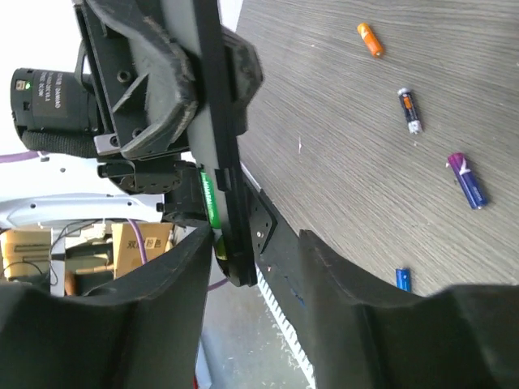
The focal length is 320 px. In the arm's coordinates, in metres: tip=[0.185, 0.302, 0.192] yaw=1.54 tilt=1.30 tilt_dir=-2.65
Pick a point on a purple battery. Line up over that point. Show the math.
Purple battery: pixel (474, 194)
Going straight down, the gripper lands at: (463, 233)
Error right in the picture ≈ 0.014 m
Error up in the picture ≈ 0.026 m
Picture right, in the arm's axes = (cos(yaw), sin(yaw)) = (cos(1.54), sin(1.54)) = (0.031, 1.000)
Picture up, in the arm's axes = (-sin(yaw), cos(yaw)) = (-1.000, 0.031)
Move = error right × picture right + error up × picture up = 0.014 × (0.031, 1.000) + 0.026 × (-1.000, 0.031) = (-0.026, 0.015) m
New position = tip + move = (0.185, 0.302) + (-0.026, 0.015) = (0.159, 0.317) m
Length of the move = √((-0.026)² + 0.015²) = 0.030 m
Lined up to begin with (within 0.02 m)? 0.030 ≥ 0.02, so no
